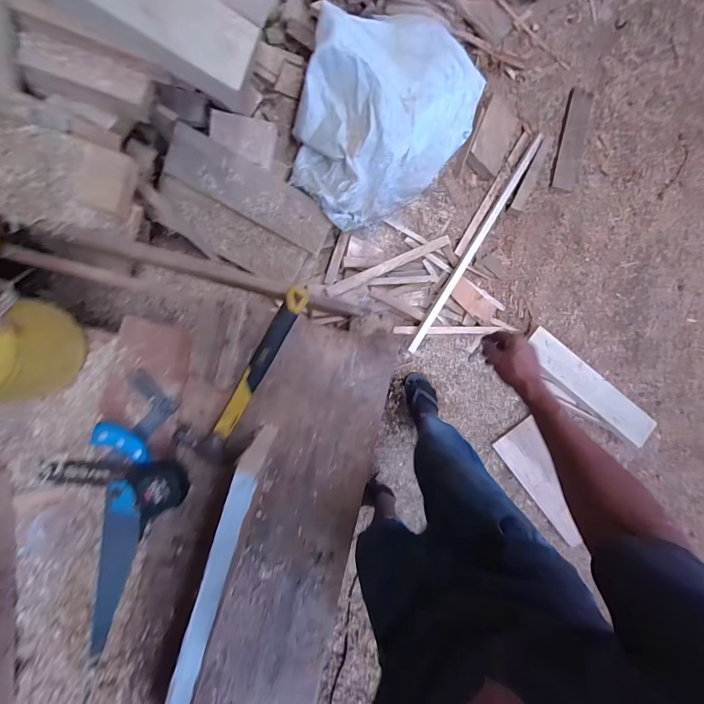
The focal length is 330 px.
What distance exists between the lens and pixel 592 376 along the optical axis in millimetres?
1292

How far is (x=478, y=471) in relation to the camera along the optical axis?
2.329 feet

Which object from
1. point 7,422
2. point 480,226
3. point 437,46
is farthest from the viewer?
point 480,226

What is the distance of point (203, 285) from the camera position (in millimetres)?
868

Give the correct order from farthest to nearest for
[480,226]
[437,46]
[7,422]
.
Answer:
1. [480,226]
2. [437,46]
3. [7,422]

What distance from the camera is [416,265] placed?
3.943 ft

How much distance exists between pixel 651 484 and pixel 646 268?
90.9 centimetres

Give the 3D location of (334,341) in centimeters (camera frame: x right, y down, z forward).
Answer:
(-3.2, -2.0, 60.9)

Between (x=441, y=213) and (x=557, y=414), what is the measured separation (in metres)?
0.980

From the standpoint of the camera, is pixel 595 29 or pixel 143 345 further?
pixel 595 29

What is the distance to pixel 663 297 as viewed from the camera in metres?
1.365

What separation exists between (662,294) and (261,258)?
1602mm

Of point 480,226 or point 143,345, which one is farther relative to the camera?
point 480,226

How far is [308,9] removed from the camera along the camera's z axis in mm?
906

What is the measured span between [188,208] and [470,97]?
84.8 centimetres

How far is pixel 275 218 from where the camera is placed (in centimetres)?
88.7

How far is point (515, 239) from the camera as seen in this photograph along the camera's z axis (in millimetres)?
1344

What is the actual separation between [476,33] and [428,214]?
27.62 inches

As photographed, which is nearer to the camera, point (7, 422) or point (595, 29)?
point (7, 422)

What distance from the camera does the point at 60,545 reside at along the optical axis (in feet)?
1.761

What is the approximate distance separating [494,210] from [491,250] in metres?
0.150

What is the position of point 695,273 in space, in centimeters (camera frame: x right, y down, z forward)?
(142.6, -32.8, 136.5)

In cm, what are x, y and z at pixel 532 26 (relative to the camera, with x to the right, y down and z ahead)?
(69.4, -125.4, 126.7)
